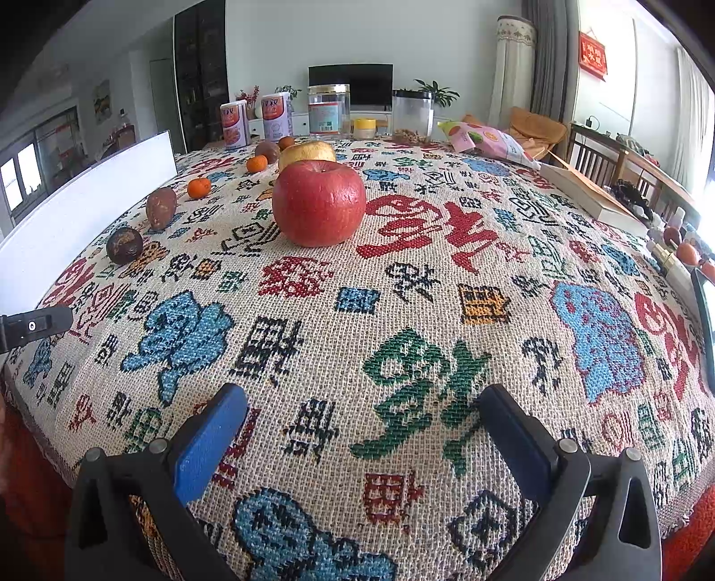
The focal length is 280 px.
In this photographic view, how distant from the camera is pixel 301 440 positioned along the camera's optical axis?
96 mm

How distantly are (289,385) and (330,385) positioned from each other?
1.8cm

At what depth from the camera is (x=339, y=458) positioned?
0.091m

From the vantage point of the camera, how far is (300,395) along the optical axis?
111mm

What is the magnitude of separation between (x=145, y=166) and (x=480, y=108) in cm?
294.2

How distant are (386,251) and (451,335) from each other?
80mm

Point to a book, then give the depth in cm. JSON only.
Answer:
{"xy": [586, 192], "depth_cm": 28.4}

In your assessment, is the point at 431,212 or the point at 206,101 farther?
the point at 206,101

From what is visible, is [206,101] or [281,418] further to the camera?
[206,101]

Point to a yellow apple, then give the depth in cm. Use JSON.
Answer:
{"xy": [307, 152], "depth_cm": 24.0}

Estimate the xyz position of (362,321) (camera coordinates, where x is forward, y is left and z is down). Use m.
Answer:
(0.140, 0.000, 0.007)

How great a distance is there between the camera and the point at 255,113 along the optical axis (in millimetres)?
2319

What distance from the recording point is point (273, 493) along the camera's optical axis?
0.080 meters

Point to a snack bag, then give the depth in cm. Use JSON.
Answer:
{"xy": [487, 141], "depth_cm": 40.3}

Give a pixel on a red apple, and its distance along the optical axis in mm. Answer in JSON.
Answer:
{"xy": [318, 204], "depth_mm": 156}

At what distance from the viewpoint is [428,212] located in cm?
23.2

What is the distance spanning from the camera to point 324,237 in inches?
6.78

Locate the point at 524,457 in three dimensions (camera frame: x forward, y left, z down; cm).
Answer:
(6.4, -5.0, 4.6)

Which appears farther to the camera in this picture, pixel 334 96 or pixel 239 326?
pixel 334 96

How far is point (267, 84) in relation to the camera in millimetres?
2120

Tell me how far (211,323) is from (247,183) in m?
0.242
